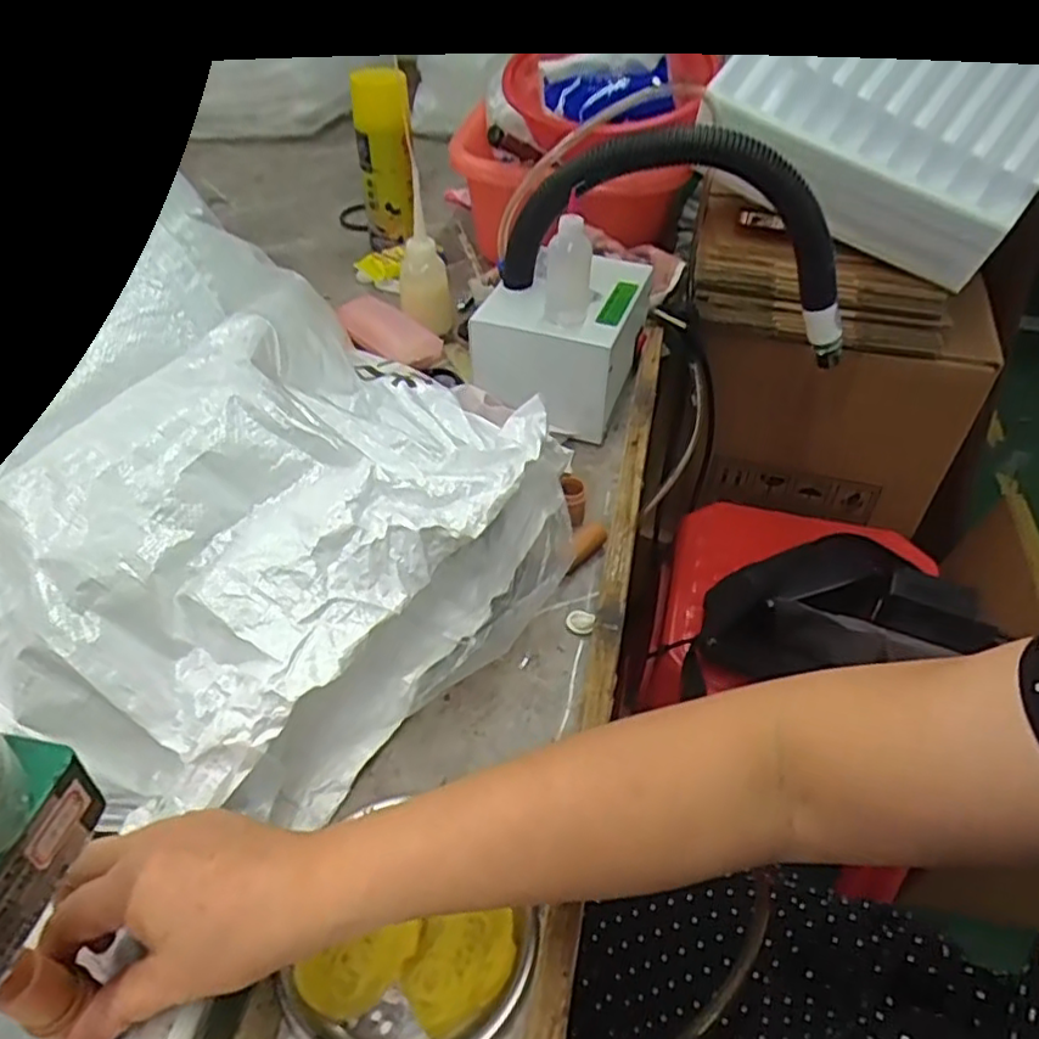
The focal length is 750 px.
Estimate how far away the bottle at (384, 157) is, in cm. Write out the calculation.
Edge pixels: (377, 66), (394, 247)
Actual span ≈ 21.8 cm
Apparent span = √((394 - 377)² + (247 - 66)²) = 182 px
Depth = focal length × actual span / apparent span = 750 × 21.8 / 182 = 89.8 cm
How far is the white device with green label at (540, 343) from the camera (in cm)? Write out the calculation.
Edge pixels: (623, 259), (555, 435)
Actual span ≈ 17.1 cm
Apparent span = √((623 - 555)² + (435 - 259)²) = 189 px
Depth = focal length × actual span / apparent span = 750 × 17.1 / 189 = 67.9 cm
